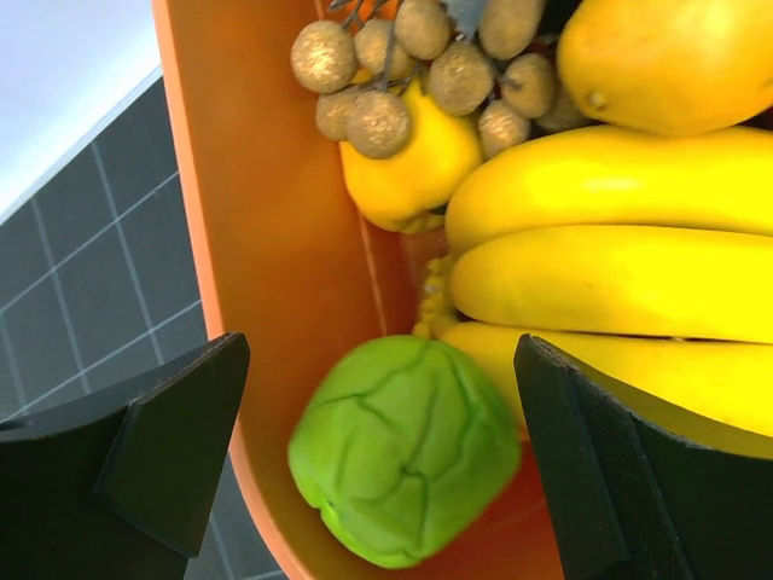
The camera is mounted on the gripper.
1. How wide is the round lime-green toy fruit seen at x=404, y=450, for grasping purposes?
about 65 mm
